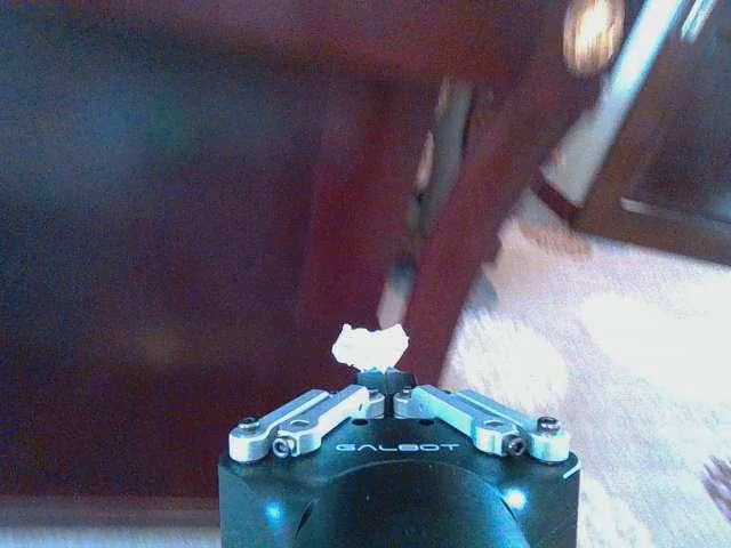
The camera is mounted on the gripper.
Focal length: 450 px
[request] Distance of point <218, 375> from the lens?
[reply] about 698mm
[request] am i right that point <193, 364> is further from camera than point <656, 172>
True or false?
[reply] false
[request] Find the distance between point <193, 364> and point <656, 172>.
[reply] about 1786mm
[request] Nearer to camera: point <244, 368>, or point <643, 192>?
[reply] point <244, 368>
